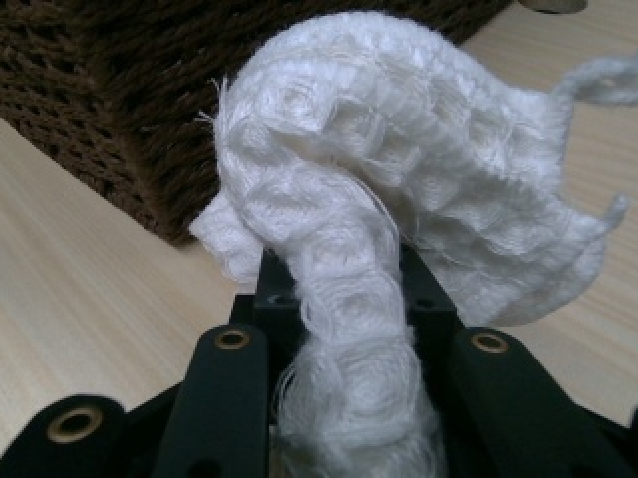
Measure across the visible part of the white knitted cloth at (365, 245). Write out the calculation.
Real span ≈ 9.3 cm
Endpoints: (193, 232), (599, 265)
Span in the image = sqrt((599 - 193)^2 + (265 - 232)^2) = 407 px
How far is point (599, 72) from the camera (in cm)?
8.8
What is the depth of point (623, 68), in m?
0.09
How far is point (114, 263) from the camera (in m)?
0.20
